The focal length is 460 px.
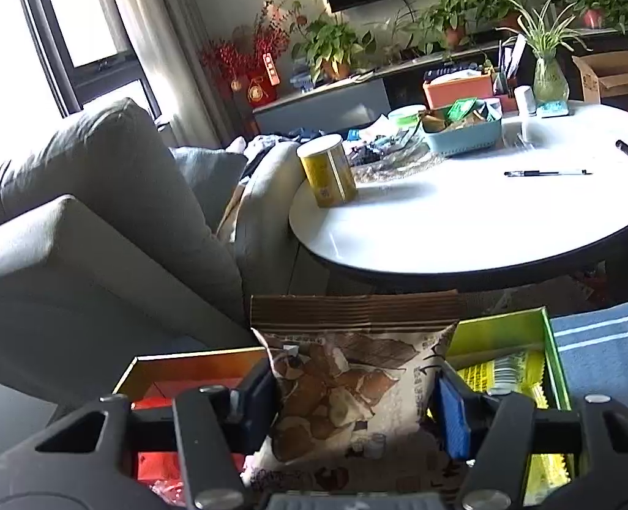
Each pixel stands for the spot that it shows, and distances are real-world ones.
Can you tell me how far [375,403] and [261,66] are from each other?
2.29 meters

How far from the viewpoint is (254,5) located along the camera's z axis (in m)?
2.14

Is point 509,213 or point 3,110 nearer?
point 509,213

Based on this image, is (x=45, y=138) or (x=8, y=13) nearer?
(x=45, y=138)

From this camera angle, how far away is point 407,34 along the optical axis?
2.07 meters

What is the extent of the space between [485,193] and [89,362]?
65.4 cm

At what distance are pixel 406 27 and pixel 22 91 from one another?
1.79 metres

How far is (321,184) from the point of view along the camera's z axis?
2.711 ft

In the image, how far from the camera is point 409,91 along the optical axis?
2084 millimetres

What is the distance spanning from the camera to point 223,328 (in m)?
0.64

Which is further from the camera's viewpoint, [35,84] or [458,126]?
[35,84]

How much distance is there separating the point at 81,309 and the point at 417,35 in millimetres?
2104

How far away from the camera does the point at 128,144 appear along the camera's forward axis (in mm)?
462

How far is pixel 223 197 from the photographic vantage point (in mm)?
720

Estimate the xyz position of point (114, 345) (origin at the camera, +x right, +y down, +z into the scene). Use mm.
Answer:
(-254, 113, 531)

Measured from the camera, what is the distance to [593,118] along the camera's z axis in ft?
2.64

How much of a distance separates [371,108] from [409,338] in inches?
84.71

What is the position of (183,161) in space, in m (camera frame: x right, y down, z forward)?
(-0.218, -0.154, 0.725)

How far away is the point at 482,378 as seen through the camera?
8.40 inches

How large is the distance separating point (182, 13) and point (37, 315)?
6.769 ft

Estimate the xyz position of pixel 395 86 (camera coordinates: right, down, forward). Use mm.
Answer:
(384, -823, 2086)

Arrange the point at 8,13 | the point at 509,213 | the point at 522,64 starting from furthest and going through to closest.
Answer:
1. the point at 8,13
2. the point at 522,64
3. the point at 509,213

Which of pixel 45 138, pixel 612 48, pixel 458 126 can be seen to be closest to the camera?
pixel 45 138
